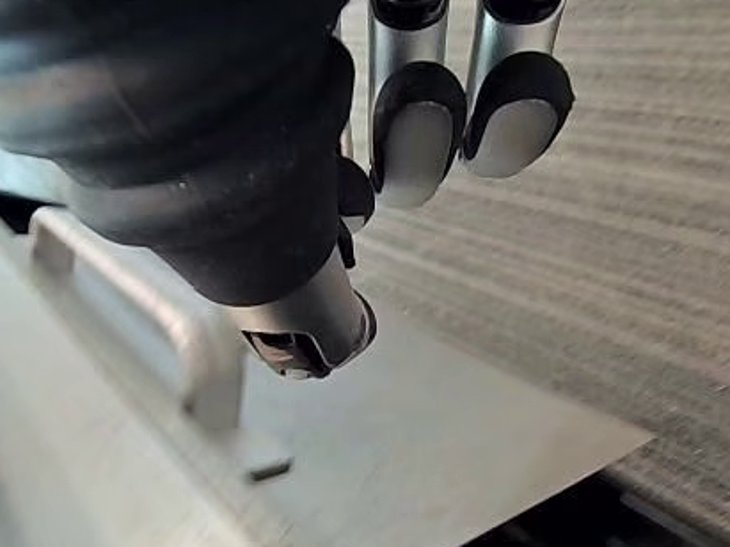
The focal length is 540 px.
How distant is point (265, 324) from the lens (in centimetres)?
7.4

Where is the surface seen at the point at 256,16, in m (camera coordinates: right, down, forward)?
(-0.010, -0.022, 0.049)

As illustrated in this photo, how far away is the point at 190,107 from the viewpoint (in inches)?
1.88

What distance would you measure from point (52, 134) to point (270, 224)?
0.023m

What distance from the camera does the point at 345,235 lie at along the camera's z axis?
0.097 m

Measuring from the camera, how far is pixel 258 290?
0.221 ft

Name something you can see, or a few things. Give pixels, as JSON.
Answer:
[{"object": "bar handle", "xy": [158, 302]}]

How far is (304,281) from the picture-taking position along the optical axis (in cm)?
7.2

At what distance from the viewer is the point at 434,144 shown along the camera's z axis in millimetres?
118

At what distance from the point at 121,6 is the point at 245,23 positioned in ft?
0.034

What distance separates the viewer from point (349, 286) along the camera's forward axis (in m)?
0.086

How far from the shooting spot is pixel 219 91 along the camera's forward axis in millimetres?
49

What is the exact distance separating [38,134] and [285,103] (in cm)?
2.2

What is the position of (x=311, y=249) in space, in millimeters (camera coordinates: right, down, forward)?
(-7, -3, 69)
